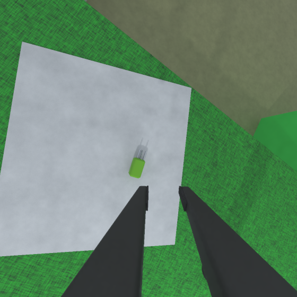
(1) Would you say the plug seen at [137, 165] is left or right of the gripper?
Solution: My answer: left.
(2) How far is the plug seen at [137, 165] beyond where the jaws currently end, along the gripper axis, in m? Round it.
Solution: About 0.12m along the axis.
